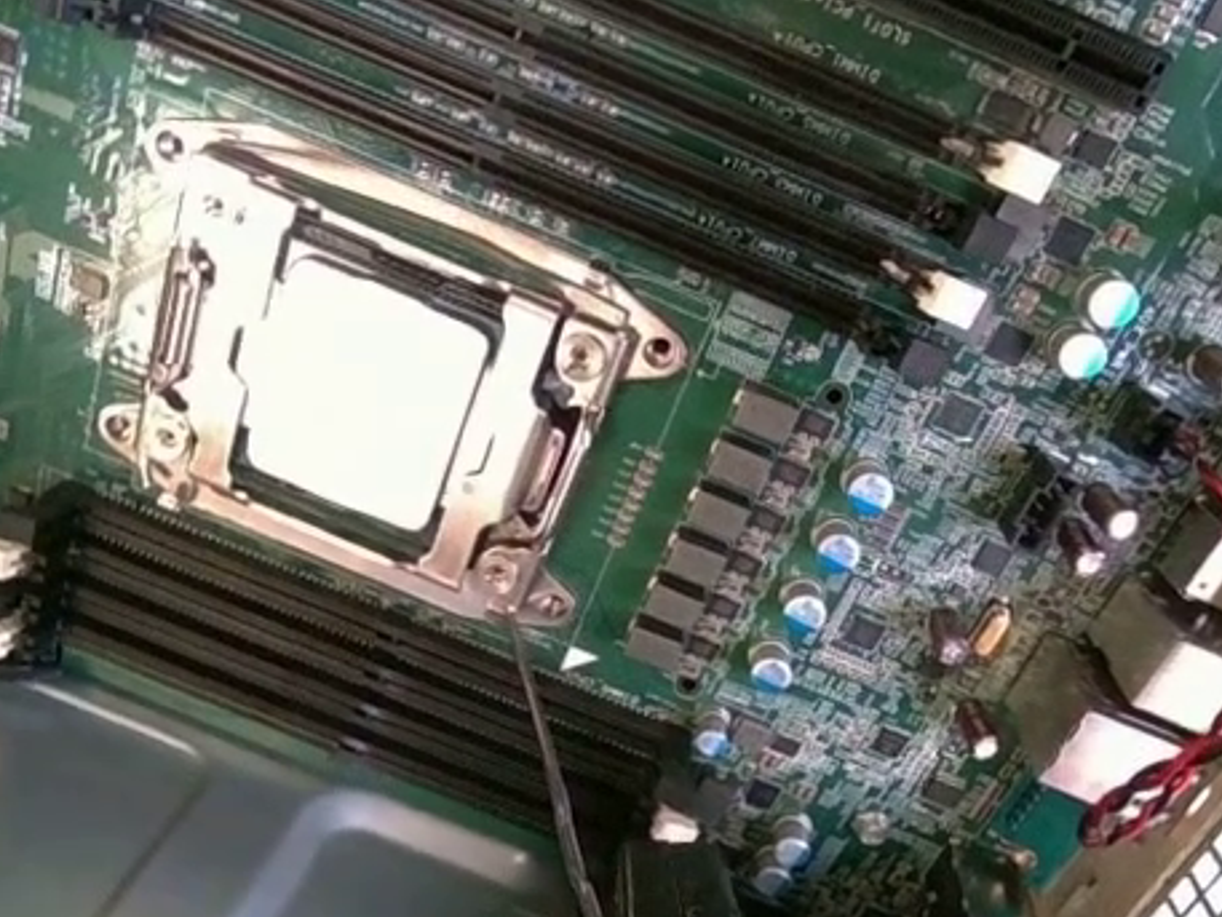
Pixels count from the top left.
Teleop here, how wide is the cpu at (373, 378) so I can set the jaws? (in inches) Roughly 1.7 inches.
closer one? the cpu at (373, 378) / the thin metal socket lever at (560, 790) The closer one is the cpu.
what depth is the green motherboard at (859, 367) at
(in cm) Estimated at 18.7 centimeters.
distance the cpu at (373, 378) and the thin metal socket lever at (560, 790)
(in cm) Approximately 9.5 centimeters.
